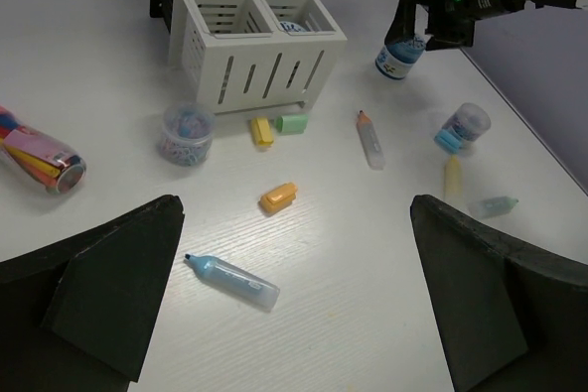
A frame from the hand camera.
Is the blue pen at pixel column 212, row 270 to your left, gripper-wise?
Yes
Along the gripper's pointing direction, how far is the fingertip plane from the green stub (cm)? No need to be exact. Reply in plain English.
Around 29 centimeters to go.
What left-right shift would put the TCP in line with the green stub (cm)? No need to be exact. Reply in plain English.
Around 2 centimeters left.
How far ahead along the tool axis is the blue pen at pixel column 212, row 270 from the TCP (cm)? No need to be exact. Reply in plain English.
8 centimeters more.
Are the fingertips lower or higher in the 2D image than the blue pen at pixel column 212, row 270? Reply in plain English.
In the 2D image, the fingertips appear higher than the blue pen at pixel column 212, row 270.
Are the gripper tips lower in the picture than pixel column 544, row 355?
No.
